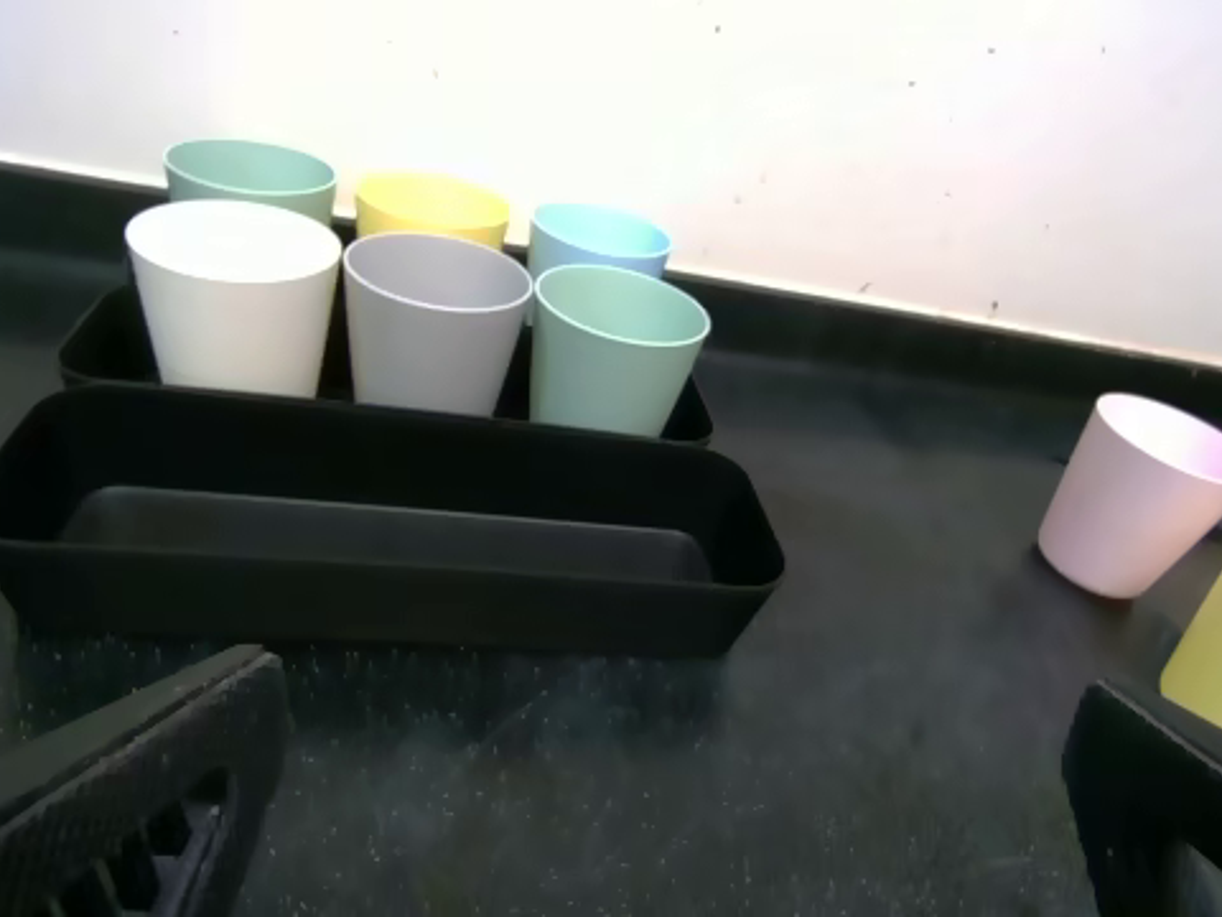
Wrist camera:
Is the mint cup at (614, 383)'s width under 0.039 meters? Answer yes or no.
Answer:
no
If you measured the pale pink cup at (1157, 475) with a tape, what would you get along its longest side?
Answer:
roughly 0.100 meters
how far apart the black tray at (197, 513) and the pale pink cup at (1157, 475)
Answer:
roughly 0.405 meters
